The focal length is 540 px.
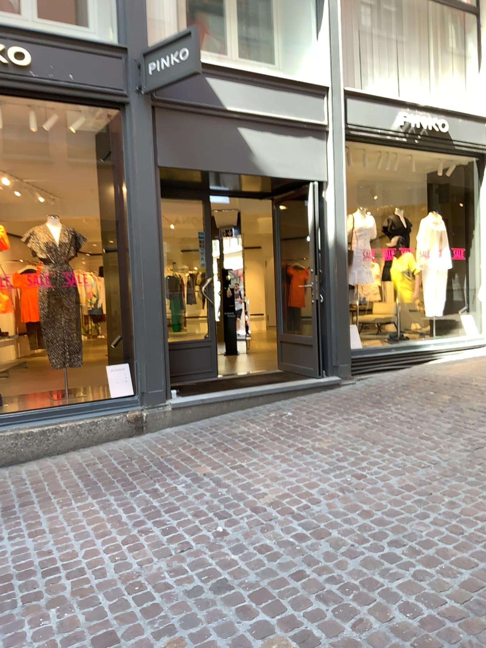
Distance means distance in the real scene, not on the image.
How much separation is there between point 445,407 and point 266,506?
2.27 metres

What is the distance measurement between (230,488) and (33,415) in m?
2.25

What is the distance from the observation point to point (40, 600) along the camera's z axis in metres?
2.49

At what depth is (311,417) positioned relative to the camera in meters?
4.96

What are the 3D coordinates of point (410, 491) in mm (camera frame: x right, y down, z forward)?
(980, 997, 3201)

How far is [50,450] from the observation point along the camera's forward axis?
15.0 ft

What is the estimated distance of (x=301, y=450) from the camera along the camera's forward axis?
13.5ft

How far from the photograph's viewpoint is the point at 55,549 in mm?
2941

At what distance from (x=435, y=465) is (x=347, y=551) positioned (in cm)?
121

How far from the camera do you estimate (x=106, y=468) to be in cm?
412

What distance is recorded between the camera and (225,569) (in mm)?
2561

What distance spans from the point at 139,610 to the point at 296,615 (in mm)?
674

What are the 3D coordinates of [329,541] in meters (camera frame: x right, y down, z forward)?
(0.43, 1.10, 2.72)

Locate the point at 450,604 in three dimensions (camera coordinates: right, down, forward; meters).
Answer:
(0.82, 1.12, 2.15)

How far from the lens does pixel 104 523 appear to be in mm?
3186

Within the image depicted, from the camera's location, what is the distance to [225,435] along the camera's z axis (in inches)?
185
